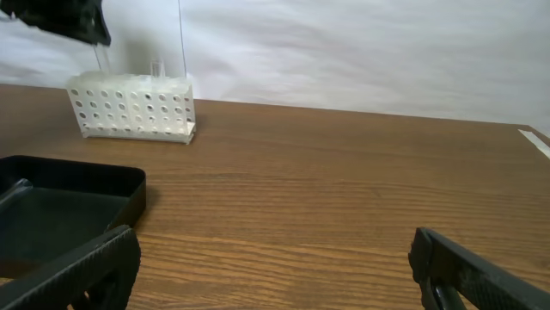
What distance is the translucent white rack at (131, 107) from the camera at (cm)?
44.0 cm
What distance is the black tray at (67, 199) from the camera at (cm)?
34.0 cm
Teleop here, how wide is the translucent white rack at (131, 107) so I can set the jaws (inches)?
4.0 in
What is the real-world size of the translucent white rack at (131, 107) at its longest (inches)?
7.5 in
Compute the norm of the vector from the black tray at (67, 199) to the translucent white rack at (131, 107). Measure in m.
0.166 m
